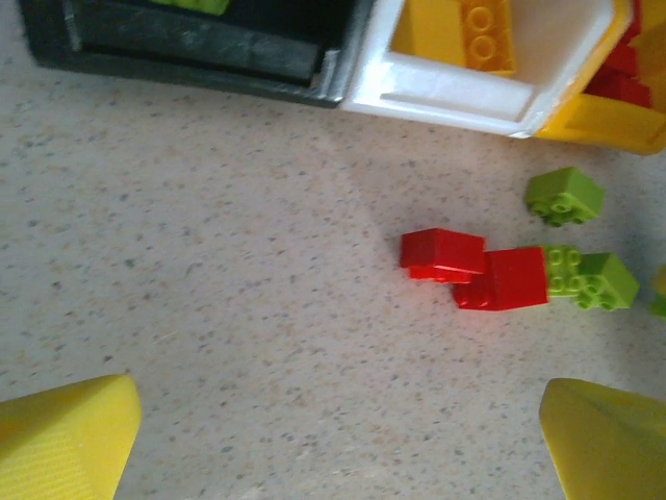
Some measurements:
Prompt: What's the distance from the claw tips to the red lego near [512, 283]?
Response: Measured at the fingertips, my distance to the red lego near [512, 283] is 15.4cm.

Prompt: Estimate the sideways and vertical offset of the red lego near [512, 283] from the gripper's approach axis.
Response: The alignment correction needed for the red lego near [512, 283] in the gripper frame is 9.2cm right and 4.1cm down.

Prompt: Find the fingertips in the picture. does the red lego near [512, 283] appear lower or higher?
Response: The red lego near [512, 283] is higher in the picture.

